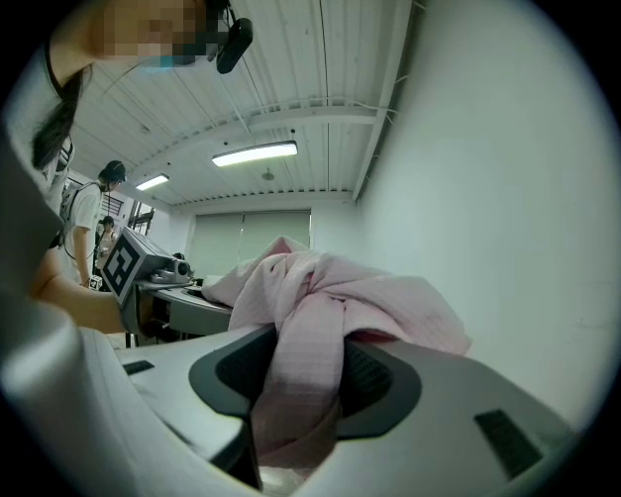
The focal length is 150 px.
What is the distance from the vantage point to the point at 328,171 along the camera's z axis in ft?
8.74

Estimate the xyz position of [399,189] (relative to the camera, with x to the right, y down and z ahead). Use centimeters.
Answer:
(96.2, -63.3, 140.9)

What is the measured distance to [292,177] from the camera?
2.89m

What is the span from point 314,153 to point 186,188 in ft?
10.91

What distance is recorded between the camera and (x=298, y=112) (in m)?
1.36

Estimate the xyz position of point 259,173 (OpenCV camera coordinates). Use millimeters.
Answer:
(-1014, -1511, 2723)

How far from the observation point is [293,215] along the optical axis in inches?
141.83

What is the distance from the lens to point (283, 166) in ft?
8.33

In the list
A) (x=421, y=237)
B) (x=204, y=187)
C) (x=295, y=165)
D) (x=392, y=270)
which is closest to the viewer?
(x=421, y=237)

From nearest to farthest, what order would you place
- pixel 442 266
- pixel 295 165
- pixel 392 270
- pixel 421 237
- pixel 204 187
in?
pixel 442 266, pixel 421 237, pixel 392 270, pixel 295 165, pixel 204 187

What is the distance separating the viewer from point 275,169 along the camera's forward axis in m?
2.63

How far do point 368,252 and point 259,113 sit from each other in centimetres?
266.9

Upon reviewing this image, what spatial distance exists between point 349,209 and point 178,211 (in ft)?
17.19

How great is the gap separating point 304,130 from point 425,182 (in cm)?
169.1

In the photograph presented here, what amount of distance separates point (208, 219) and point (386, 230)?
456.8 centimetres

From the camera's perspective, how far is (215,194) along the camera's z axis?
3.41m

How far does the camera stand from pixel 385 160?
173.4 cm

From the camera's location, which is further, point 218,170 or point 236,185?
point 236,185

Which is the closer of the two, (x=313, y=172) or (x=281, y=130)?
(x=281, y=130)

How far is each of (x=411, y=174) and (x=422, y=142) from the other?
0.31 m

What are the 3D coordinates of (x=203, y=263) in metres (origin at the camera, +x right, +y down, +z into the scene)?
(-2.963, 0.430, 3.582)

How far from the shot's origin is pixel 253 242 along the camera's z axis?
3556 millimetres

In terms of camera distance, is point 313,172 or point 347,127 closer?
point 347,127
